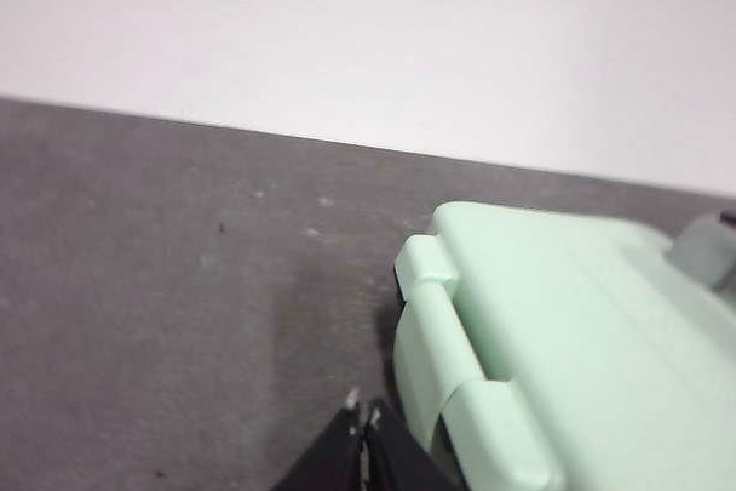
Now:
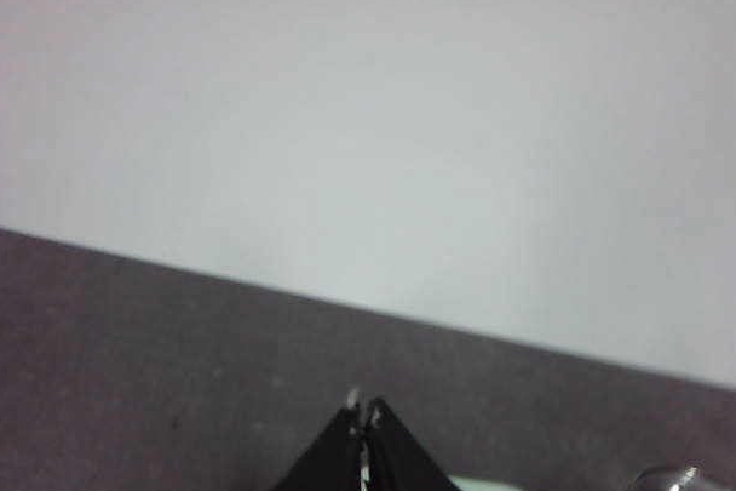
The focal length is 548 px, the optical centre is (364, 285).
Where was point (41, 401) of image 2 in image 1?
[69, 211]
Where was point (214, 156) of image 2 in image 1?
out of view
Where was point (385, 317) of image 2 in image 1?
[431, 158]
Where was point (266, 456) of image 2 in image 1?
[327, 252]
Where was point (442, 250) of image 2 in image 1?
[486, 68]
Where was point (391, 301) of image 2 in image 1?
[435, 141]
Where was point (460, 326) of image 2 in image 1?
[514, 164]
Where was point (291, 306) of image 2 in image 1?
[327, 150]
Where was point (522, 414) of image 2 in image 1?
hidden
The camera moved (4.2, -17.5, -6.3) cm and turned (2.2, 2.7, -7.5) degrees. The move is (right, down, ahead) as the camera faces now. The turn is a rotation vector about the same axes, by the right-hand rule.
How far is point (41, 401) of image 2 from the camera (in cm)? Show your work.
In image 1: (69, 211)
Lens distortion: small
Without the rotation = (69, 211) rotated by (-2.2, -2.7, 7.5) degrees = (48, 190)
Shift in y = 190 - 401 = -211 px
Pixels from centre = 190 - 285 = -95 px
Depth = (focal length × move down - pixels from centre × move ahead) / shift = (548 × (-17.5) - (-95) × (-6.3)) / (-211) = (-9590 - 598.5) / (-211) = -10188.5 / (-211) = 48.3 cm
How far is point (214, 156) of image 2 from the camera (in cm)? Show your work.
In image 1: out of view, so can't triangulate
Depth ≈ 66.6 cm
